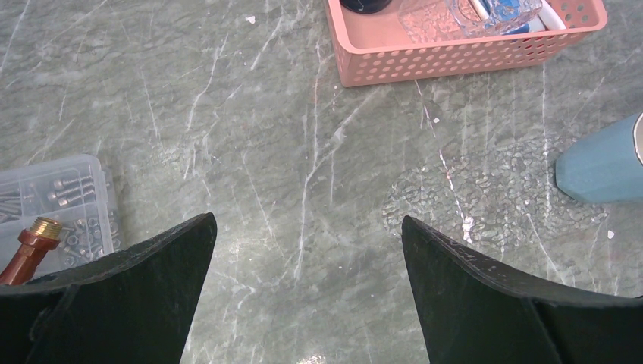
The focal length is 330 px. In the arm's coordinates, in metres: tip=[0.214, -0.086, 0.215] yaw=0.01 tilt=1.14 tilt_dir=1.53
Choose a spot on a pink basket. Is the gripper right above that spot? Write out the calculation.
Pink basket: pixel (378, 56)
Going straight down, the gripper lands at: (294, 248)
Gap right in the picture ≈ 0.075 m
Gap up in the picture ≈ 0.183 m
Picture right, in the arm's axes = (cos(yaw), sin(yaw)) = (cos(0.01), sin(0.01)) = (1.000, 0.010)
Picture up, in the arm's axes = (-sin(yaw), cos(yaw)) = (-0.010, 1.000)
Move = gap right × picture right + gap up × picture up = 0.075 × (1.000, 0.010) + 0.183 × (-0.010, 1.000) = (0.073, 0.184) m
Target = tip + move = (0.214, -0.086) + (0.073, 0.184) = (0.287, 0.098) m
Distance to move = √(0.073² + 0.184²) = 0.198 m
Lined up (within 0.02 m)? 0.198 ≥ 0.02, so no
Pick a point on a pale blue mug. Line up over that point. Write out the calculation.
Pale blue mug: pixel (599, 166)
Going straight down, the gripper lands at: (294, 248)
Gap right in the picture ≈ 0.301 m
Gap up in the picture ≈ 0.081 m
Picture right, in the arm's axes = (cos(yaw), sin(yaw)) = (cos(0.01), sin(0.01)) = (1.000, 0.010)
Picture up, in the arm's axes = (-sin(yaw), cos(yaw)) = (-0.010, 1.000)
Move = gap right × picture right + gap up × picture up = 0.301 × (1.000, 0.010) + 0.081 × (-0.010, 1.000) = (0.300, 0.084) m
Target = tip + move = (0.214, -0.086) + (0.300, 0.084) = (0.514, -0.002) m
Distance to move = √(0.300² + 0.084²) = 0.312 m
Lined up before the move (within 0.02 m)? 0.312 ≥ 0.02, so no
